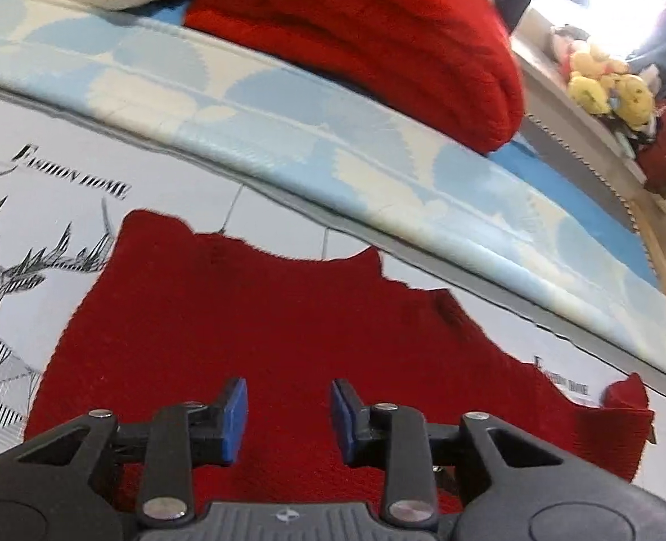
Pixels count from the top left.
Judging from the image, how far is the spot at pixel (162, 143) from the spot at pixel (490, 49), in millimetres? Somewhere around 460 millimetres.
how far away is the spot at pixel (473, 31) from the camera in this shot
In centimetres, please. Estimated at 49.0 centimetres.
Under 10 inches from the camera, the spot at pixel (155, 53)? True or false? false
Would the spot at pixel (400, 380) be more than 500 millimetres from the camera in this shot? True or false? false
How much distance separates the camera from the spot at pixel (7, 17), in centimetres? The camera is 37.0 centimetres from the spot at pixel (7, 17).
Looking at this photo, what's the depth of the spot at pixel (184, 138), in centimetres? 38.5 centimetres from the camera.
